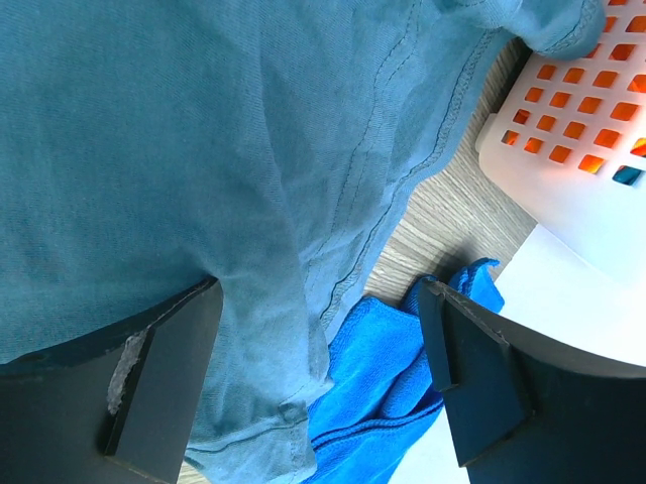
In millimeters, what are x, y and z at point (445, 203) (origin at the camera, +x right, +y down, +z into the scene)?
(68, -22, 223)

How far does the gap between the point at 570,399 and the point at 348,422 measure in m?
0.232

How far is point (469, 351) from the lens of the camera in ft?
0.336

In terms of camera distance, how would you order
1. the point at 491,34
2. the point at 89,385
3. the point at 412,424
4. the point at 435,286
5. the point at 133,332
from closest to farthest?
the point at 89,385
the point at 133,332
the point at 435,286
the point at 491,34
the point at 412,424

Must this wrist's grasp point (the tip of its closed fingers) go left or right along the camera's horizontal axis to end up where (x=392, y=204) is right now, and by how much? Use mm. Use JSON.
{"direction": "right", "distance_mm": 34}

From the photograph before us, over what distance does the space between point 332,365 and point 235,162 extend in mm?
146

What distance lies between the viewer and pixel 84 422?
69mm

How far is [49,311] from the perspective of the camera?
11.7cm

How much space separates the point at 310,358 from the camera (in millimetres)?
187

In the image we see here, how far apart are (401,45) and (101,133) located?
0.339 ft

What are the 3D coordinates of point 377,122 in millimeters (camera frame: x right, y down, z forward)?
(20, -45, 151)

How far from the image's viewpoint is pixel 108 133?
0.105 metres

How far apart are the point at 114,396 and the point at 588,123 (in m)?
0.189

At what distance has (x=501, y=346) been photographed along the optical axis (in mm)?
85

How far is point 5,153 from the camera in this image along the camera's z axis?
0.315 feet

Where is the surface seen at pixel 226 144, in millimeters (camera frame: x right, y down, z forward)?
(-30, -29, 119)

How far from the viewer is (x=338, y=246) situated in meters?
0.172

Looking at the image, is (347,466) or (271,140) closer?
(271,140)

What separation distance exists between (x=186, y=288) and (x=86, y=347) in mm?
57

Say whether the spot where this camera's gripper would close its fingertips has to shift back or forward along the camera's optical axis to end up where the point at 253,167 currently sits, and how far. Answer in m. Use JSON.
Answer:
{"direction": "back", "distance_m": 0.023}

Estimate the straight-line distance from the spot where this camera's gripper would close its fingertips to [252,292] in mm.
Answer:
24

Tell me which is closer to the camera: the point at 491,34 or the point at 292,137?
the point at 292,137

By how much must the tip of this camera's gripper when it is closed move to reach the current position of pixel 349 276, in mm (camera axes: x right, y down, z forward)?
(15, -1, 39)

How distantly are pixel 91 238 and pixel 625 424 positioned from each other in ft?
0.421

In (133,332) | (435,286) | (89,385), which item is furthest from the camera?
(435,286)

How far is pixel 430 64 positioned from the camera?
15.3cm

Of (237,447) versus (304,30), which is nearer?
(304,30)
